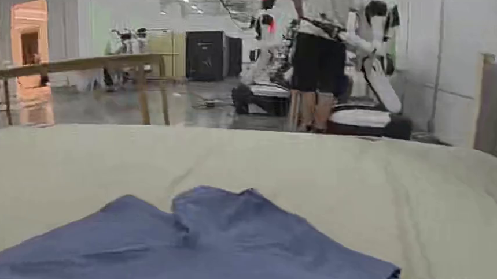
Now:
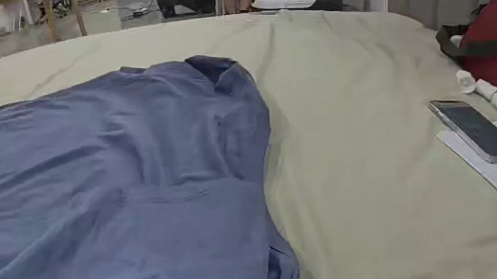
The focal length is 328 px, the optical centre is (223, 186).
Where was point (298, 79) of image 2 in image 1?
[440, 224]
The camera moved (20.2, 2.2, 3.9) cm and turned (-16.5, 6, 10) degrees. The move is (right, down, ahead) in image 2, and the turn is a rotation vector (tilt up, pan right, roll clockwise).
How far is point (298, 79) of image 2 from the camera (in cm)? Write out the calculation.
Same point in image 1: (440, 224)
Lens distortion: too large to triangulate
Estimated depth ≈ 47.2 cm
